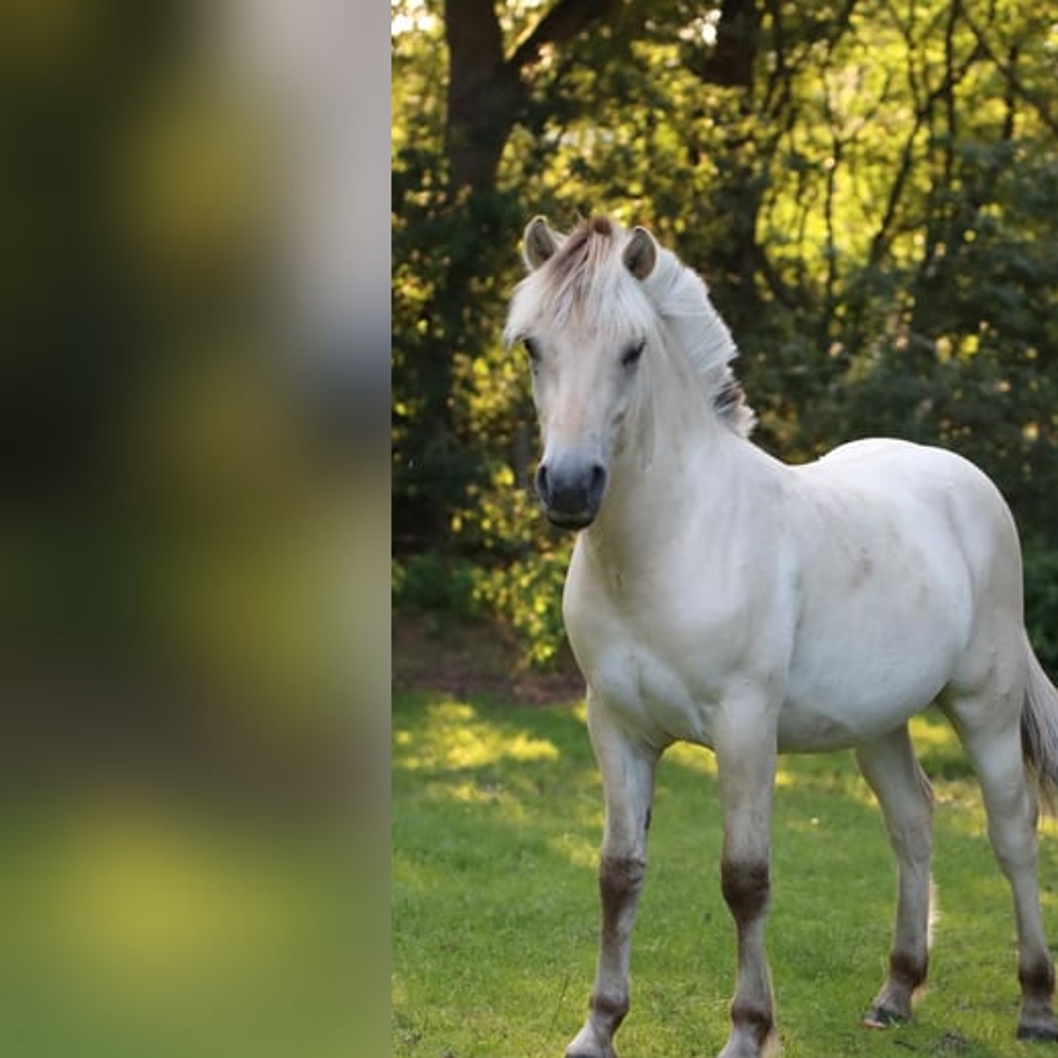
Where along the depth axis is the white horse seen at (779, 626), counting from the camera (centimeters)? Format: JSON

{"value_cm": 441}

